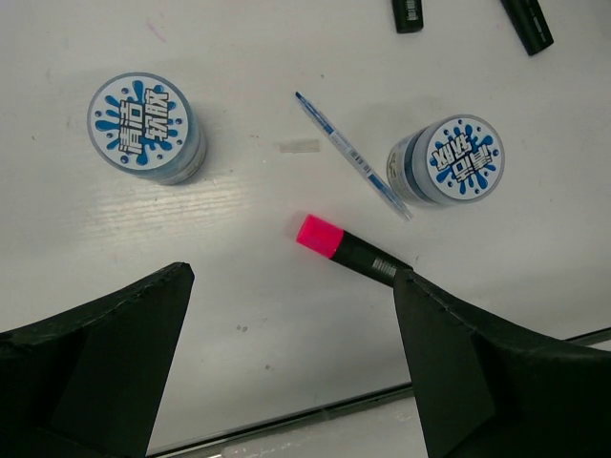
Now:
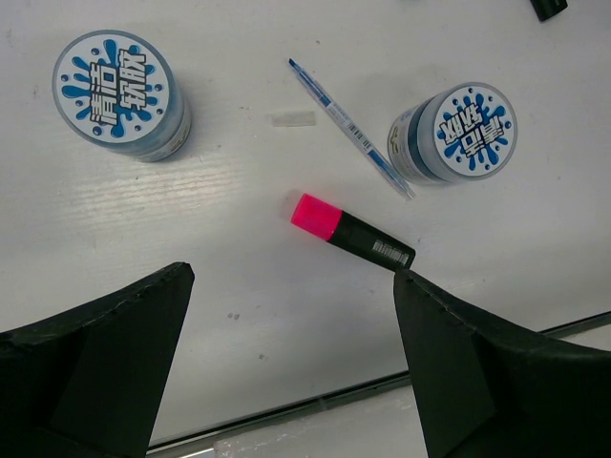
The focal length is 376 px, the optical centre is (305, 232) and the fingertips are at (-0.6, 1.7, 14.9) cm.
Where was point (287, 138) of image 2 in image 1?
[293, 163]
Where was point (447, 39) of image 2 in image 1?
[441, 72]
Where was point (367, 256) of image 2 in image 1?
[367, 273]
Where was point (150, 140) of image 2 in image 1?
[170, 167]
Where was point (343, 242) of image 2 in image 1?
[344, 260]
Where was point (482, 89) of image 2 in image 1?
[471, 120]
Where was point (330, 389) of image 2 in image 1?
[333, 400]
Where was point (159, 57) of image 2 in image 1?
[180, 95]
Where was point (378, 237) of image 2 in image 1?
[378, 255]
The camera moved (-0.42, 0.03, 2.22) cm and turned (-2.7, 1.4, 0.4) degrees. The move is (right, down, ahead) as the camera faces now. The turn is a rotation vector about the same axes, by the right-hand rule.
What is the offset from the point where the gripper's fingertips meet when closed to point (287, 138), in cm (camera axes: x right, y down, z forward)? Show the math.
Same point in image 1: (293, 163)
Lens distortion: small
Corrected for the turn = (293, 163) rotated by (2.7, -1.4, -0.4) degrees = (283, 145)
Disparity in y = 145 - 138 = 7 px, too small to triangulate
Estimated depth: about 29.0 cm
Right of the camera = (x - centre x) * depth / focal length = (287 - 305) * 29.0 / 376 = -1.4 cm
Down from the camera = (y - centre y) * depth / focal length = (138 - 232) * 29.0 / 376 = -7.2 cm
From the fingertips = (right, down, depth) - fingertips = (-1.4, -7.2, 29.0) - (-0.6, 1.7, 14.9) = (-0.8, -8.9, 14.1) cm
Between the fingers? no
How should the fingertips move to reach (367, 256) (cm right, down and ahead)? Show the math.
Same point in image 1: (367, 273)
Lens distortion: small
Corrected for the turn = (367, 273) rotated by (2.7, -1.4, -0.4) degrees = (358, 255)
Disparity in x = 358 - 367 = -9 px, too small to triangulate
Estimated depth: about 29.6 cm
Right of the camera = (x - centre x) * depth / focal length = (367 - 305) * 29.6 / 376 = 4.9 cm
Down from the camera = (y - centre y) * depth / focal length = (256 - 232) * 29.6 / 376 = 1.9 cm
From the fingertips = (right, down, depth) - fingertips = (4.9, 1.9, 29.6) - (-0.6, 1.7, 14.9) = (5.5, 0.2, 14.7) cm
Between the fingers? no
